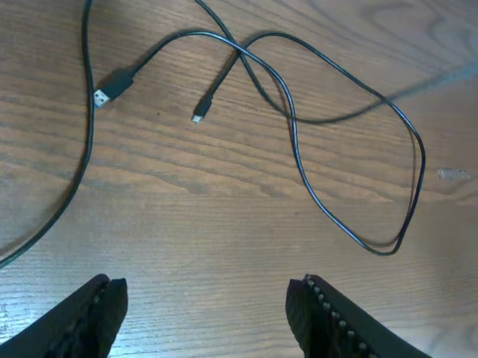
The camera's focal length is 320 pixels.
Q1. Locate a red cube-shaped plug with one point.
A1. This image doesn't seem to have a red cube-shaped plug in it.

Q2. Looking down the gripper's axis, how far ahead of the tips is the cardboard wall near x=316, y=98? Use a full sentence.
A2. This image doesn't seem to have a cardboard wall in it.

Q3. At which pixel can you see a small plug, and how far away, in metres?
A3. x=198, y=115, 0.308 m

